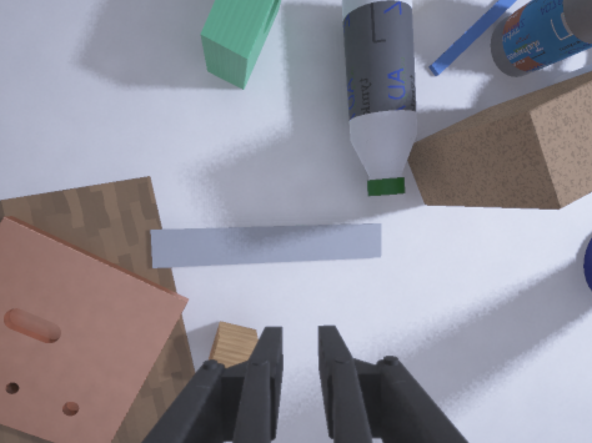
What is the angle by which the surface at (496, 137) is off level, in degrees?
90
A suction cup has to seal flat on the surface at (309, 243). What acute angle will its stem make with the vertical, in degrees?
0
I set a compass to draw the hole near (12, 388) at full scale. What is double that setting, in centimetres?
0.9
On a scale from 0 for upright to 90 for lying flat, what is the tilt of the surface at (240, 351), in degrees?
90
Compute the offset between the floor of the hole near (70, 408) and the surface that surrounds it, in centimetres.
0.7
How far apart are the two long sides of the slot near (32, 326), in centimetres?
1.6
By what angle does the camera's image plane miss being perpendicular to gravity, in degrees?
11
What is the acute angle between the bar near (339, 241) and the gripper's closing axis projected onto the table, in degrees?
0
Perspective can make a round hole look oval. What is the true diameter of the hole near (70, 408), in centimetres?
1.2
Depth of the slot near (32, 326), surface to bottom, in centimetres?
0.8
